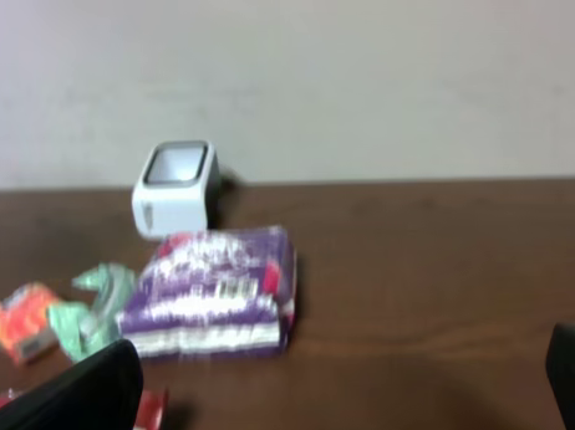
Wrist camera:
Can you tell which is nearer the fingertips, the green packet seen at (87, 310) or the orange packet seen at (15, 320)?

green packet

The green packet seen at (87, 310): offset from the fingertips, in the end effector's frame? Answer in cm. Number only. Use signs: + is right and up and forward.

(-19.3, -12.1, 18.3)

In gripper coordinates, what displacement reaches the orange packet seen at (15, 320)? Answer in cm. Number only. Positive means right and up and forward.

(-26.4, -14.0, 19.3)

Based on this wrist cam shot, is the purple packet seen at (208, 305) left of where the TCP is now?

Yes

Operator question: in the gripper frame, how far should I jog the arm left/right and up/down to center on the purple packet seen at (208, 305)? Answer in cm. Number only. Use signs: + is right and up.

(-9.5, -11.2)

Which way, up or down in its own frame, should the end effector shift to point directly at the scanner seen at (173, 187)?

down

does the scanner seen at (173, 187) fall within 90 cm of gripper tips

Yes

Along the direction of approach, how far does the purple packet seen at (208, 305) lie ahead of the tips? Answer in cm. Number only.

17.8

